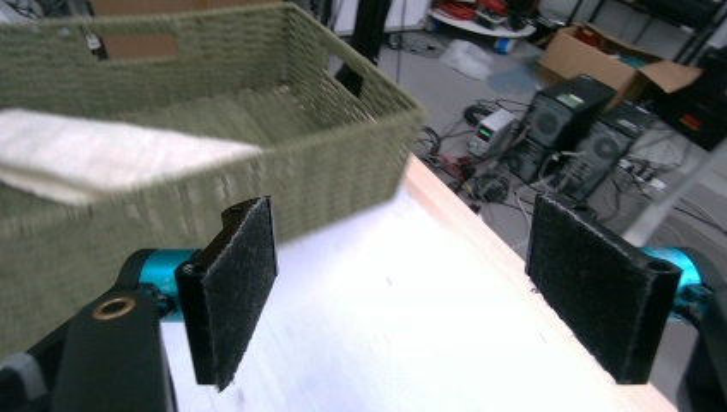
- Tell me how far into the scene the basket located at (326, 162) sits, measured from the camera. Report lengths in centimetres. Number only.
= 31
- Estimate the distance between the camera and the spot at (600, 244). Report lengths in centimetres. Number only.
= 7
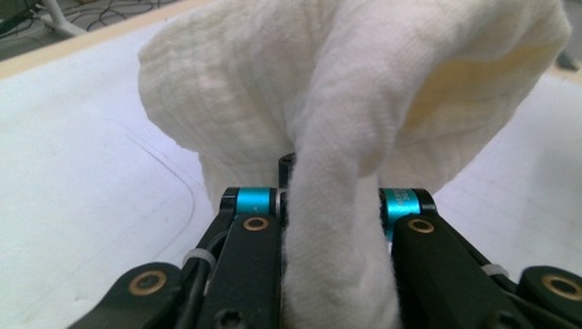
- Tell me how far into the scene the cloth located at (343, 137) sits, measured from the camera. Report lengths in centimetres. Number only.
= 6
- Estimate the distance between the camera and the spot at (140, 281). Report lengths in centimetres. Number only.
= 6
